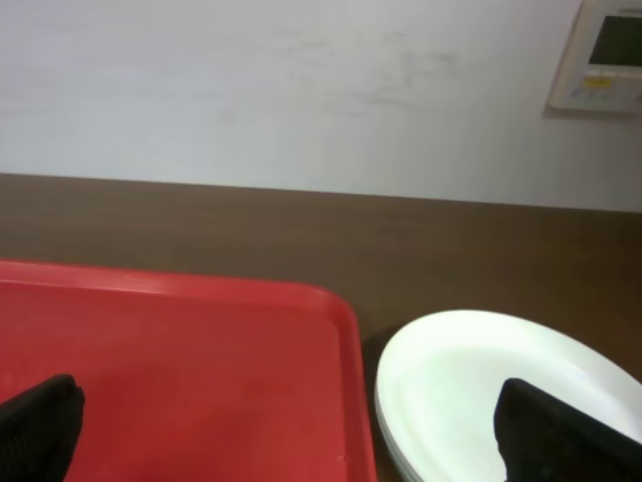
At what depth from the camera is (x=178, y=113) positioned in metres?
0.570

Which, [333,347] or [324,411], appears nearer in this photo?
[324,411]

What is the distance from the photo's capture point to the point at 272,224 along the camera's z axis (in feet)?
1.746

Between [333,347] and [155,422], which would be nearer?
[155,422]

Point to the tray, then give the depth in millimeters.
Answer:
(103,350), 321 millimeters

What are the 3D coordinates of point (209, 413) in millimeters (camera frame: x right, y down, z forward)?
(-75, 115, 285)

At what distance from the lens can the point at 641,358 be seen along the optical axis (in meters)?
0.390

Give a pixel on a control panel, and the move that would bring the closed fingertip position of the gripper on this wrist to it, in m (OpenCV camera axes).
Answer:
(630, 50), offset (0.384, -0.267, 0.462)

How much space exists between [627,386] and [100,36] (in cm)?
63.6

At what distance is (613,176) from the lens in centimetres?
65.7

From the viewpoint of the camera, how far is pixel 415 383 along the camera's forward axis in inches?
12.46

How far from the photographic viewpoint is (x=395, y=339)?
328 millimetres

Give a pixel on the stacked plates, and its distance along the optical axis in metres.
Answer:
(491, 375), 0.336 metres

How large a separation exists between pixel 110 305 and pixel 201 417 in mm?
147

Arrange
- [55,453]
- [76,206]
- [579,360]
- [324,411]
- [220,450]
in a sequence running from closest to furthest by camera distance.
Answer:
[55,453] → [220,450] → [324,411] → [579,360] → [76,206]

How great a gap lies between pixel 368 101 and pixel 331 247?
0.703ft

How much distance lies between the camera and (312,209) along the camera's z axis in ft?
1.912

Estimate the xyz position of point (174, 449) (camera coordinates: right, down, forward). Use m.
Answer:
(-0.090, 0.128, 0.259)

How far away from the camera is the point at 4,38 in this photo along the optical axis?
0.510 meters

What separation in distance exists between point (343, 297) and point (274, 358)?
10.5 centimetres
